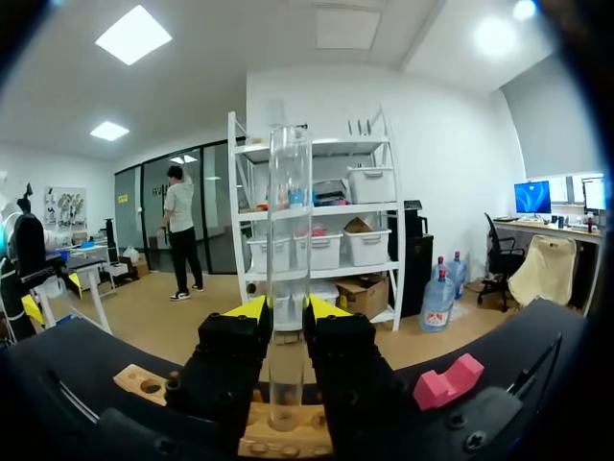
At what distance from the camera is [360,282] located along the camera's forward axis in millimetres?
1361

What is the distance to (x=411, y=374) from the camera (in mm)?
183

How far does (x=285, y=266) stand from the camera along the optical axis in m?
0.093

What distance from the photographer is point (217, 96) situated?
2.346 metres

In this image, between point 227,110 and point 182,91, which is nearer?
point 182,91

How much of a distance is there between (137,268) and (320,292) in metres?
3.342

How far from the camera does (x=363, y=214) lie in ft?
5.680

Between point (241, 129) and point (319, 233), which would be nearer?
point (319, 233)

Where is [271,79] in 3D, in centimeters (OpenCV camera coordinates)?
(-23.6, -153.9, 175.2)

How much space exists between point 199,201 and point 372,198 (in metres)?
2.968

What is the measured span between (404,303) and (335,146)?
1401mm

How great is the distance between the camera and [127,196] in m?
3.406

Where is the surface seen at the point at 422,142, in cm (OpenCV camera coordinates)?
(128.7, -81.4, 161.9)

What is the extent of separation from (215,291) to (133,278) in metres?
1.868

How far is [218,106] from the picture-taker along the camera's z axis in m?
2.603

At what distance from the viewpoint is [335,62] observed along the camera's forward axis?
164.7 cm

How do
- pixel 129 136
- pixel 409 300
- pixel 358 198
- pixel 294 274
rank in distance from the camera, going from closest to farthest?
pixel 294 274 < pixel 358 198 < pixel 409 300 < pixel 129 136
